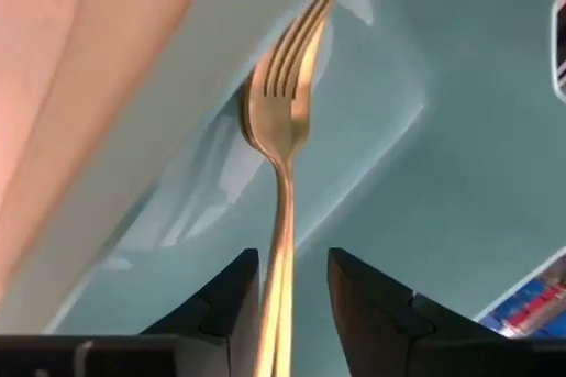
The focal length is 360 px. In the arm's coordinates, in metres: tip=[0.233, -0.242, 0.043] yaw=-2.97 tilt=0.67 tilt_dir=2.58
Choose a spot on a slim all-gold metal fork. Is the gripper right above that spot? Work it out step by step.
Slim all-gold metal fork: pixel (284, 154)
Going straight down, the gripper lands at: (279, 236)
Error right in the image ≈ 0.009 m
Error up in the image ≈ 0.022 m
Image right, in the arm's axes = (cos(yaw), sin(yaw)) = (cos(-2.97), sin(-2.97)) = (-0.985, -0.171)
Image up, in the arm's axes = (-sin(yaw), cos(yaw)) = (0.171, -0.985)
Move = error right × image right + error up × image up = 0.009 × (-0.985, -0.171) + 0.022 × (0.171, -0.985) = (-0.005, -0.023) m
Goal = tip + move = (0.233, -0.242) + (-0.005, -0.023) = (0.228, -0.265) m
Length of the move = √((-0.005)² + (-0.023)²) = 0.024 m
Lined up (within 0.02 m)? 0.024 ≥ 0.02, so no
